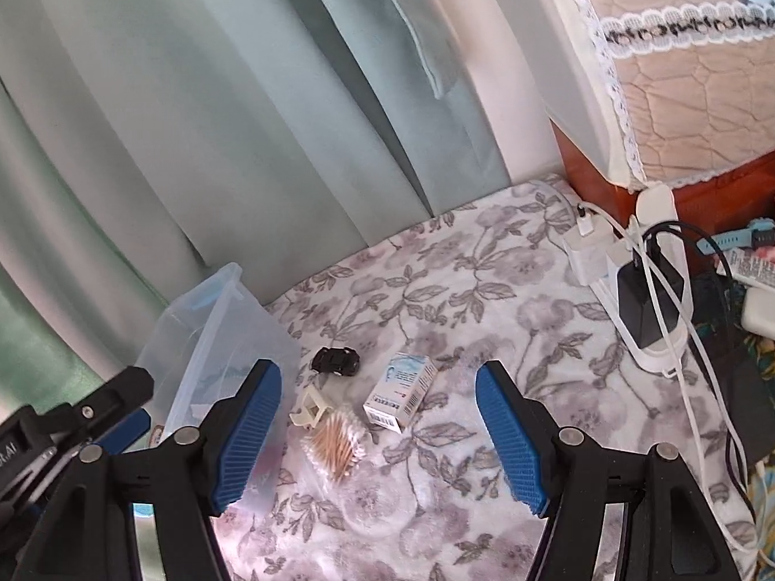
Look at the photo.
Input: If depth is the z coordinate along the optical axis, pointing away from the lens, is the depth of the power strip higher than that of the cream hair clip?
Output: no
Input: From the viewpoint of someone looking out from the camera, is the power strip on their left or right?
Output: right
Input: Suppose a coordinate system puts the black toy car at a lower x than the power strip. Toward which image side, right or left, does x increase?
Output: right
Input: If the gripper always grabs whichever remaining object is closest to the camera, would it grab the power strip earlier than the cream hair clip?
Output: yes
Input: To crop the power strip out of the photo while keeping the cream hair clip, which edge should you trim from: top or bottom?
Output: top
